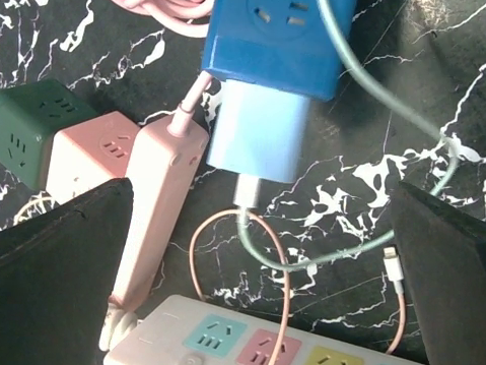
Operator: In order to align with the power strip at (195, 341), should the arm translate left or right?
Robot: left
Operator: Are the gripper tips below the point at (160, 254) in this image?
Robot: no
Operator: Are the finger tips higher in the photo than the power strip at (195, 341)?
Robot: yes
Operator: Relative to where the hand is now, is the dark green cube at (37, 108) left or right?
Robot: left
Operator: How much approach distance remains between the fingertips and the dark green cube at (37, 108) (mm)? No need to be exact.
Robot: 130
